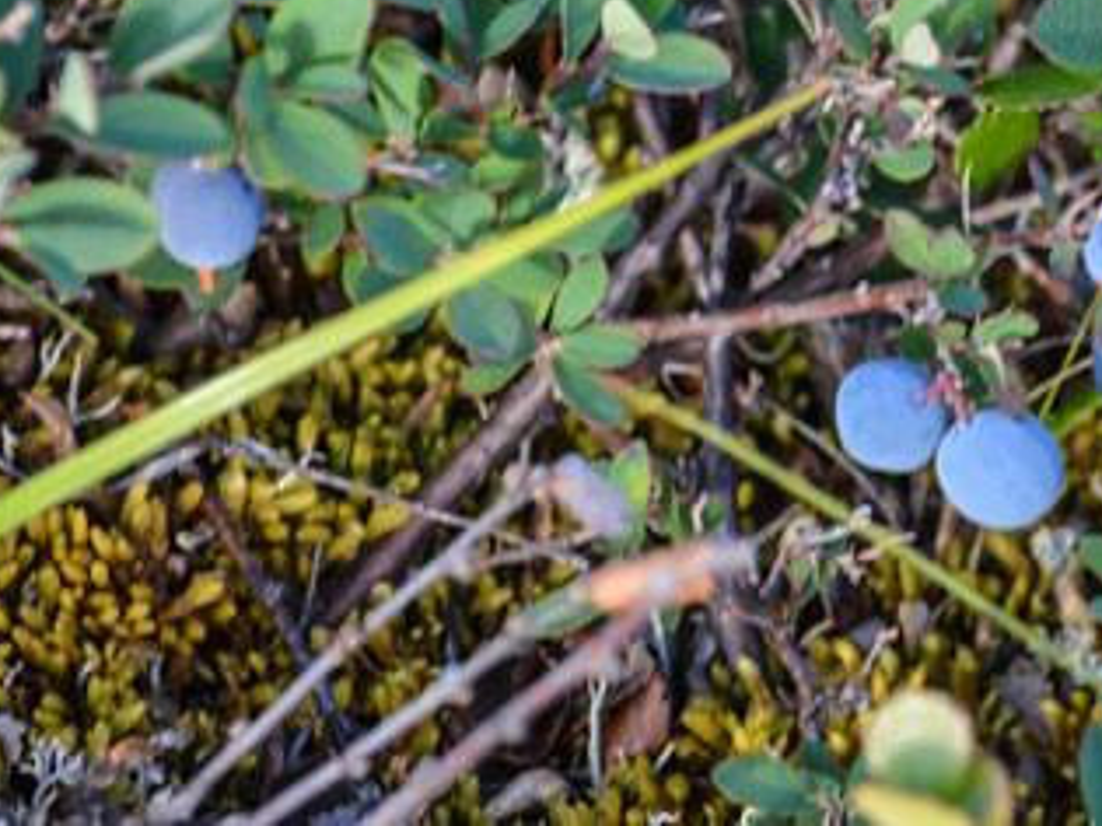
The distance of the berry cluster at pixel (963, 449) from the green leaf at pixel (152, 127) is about 5 cm.
